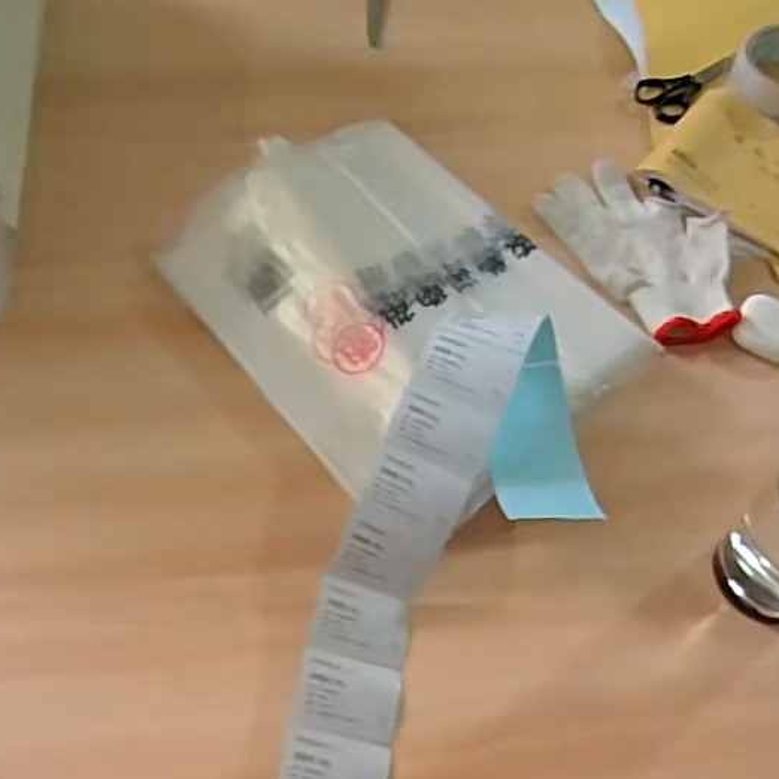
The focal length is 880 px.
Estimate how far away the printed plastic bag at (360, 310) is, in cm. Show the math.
Edge pixels: (311, 140), (577, 409)
Actual span ≈ 27.2 cm
Apparent span = √((577 − 311)² + (409 − 140)²) = 378 px
Distance = focal length × actual span ÷ apparent span = 880 × 27.2 ÷ 378 = 63.3 cm
